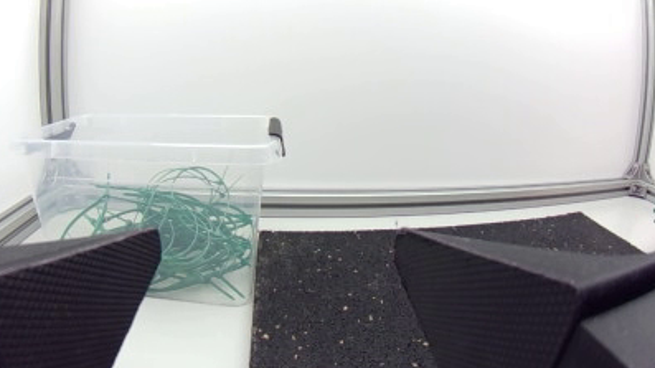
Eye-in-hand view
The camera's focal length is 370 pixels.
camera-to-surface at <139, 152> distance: 28.6 cm
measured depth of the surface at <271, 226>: 56.4 cm
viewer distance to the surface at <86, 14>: 49.4 cm
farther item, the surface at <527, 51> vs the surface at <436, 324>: The surface at <527, 51>
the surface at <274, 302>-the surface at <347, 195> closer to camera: The surface at <274, 302>
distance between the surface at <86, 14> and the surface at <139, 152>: 41.7 cm
